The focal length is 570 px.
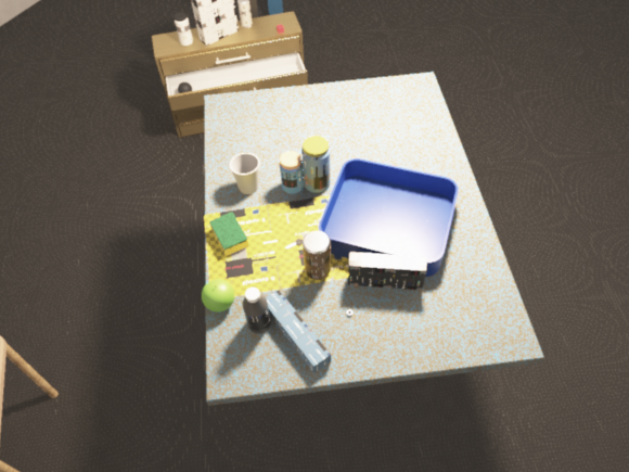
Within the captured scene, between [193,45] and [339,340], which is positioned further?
[193,45]

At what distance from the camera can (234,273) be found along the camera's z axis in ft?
4.69

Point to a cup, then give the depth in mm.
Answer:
(246, 166), 1582 mm

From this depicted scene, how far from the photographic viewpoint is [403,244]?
1463 mm

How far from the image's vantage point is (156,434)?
2087mm

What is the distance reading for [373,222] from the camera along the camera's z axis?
150.9 cm

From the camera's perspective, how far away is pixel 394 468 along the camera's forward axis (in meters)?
1.99

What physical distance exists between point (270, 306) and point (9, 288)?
169.4 cm

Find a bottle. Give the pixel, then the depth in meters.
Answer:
(256, 310), 1.250 meters

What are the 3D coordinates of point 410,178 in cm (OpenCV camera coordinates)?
(26.2, -15.7, 155.4)

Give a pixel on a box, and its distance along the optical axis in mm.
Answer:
(386, 270), 1330 mm

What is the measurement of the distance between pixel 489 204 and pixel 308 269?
5.145 feet

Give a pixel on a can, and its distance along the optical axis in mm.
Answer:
[317, 255], 1321 mm

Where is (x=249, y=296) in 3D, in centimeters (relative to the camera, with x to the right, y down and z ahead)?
(-14.0, 13.1, 123.2)

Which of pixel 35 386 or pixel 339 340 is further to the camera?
pixel 35 386

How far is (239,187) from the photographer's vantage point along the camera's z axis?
5.162ft

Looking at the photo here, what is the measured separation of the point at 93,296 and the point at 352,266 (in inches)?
60.60

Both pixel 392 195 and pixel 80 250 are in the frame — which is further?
pixel 80 250

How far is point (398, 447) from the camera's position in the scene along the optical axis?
79.95 inches

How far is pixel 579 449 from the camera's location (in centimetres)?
200.6

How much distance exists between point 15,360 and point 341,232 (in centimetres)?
123.1
